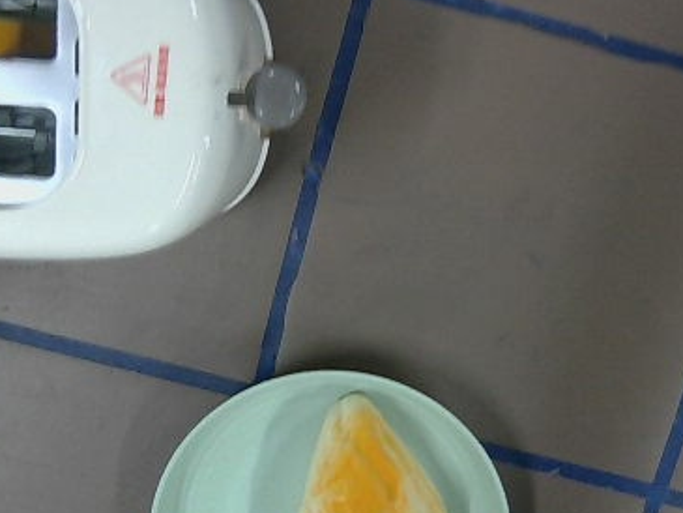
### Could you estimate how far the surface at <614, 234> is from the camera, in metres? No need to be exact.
0.47 m

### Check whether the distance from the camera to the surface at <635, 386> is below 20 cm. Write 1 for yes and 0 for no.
0

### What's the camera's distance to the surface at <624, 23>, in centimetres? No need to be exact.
45 cm

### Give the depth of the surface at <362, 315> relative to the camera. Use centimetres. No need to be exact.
48 cm

